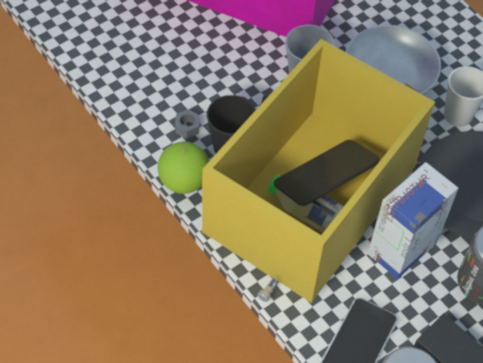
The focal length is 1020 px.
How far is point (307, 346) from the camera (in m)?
1.455
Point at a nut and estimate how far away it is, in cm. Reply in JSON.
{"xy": [187, 129], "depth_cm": 163.3}
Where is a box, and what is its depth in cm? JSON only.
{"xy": [411, 220], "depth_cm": 139.6}
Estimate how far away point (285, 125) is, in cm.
159.6
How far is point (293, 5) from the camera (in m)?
1.707
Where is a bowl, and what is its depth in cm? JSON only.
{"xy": [398, 55], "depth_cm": 175.6}
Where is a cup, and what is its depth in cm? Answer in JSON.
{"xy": [227, 118], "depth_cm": 162.8}
